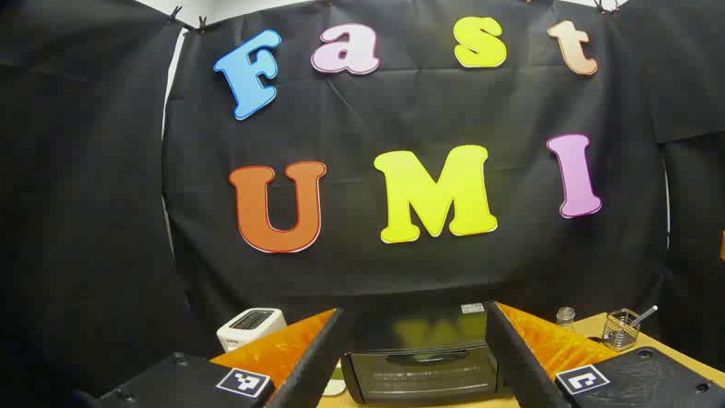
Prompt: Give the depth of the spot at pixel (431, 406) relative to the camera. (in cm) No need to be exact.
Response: 40 centimeters.

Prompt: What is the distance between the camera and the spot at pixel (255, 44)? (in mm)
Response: 833 millimeters.

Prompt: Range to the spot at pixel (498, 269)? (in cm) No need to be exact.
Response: 73 centimeters.

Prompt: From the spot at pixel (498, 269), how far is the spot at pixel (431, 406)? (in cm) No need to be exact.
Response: 46 centimeters.

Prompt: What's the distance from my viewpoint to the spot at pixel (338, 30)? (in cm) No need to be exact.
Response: 83 centimeters.

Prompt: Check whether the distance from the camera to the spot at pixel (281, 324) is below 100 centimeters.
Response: Yes.

